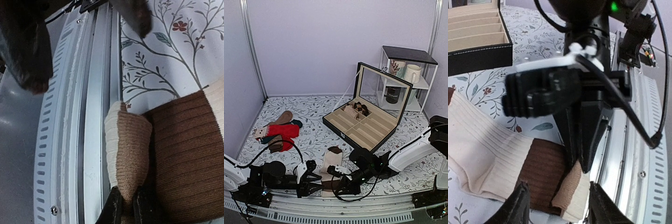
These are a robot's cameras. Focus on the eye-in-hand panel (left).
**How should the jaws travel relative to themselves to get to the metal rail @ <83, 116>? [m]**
0.043 to the left, 0.016 up, 0.076 forward

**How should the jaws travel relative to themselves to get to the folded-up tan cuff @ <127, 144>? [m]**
0.000 to the left, 0.032 up, 0.010 forward

